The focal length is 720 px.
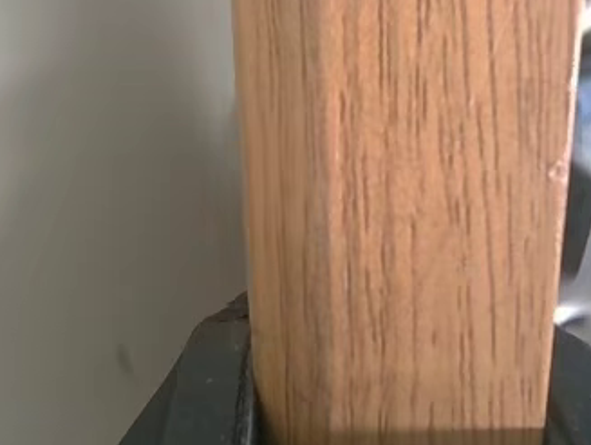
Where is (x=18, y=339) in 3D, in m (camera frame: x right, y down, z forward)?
(-0.038, 0.016, 0.099)

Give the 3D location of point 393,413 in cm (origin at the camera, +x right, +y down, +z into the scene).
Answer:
(0.9, 1.7, 6.4)

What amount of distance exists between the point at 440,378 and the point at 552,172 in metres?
0.021

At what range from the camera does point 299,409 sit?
65 mm

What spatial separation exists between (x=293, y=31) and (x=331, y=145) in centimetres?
1.0

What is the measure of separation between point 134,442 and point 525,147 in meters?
0.044

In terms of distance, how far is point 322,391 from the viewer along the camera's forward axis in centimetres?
6.4

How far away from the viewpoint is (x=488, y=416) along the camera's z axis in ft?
0.212

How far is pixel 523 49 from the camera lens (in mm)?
61

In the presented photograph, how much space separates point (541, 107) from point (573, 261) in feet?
0.496

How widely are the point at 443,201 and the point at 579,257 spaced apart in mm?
153

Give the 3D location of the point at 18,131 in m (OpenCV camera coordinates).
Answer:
(-0.039, -0.013, 0.102)

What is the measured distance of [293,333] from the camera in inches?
2.54

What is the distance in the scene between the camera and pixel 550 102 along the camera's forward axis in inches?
2.43

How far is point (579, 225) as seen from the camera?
20.0 centimetres

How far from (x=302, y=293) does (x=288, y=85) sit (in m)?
0.018

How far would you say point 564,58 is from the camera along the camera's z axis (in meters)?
0.062

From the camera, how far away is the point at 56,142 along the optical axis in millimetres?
107
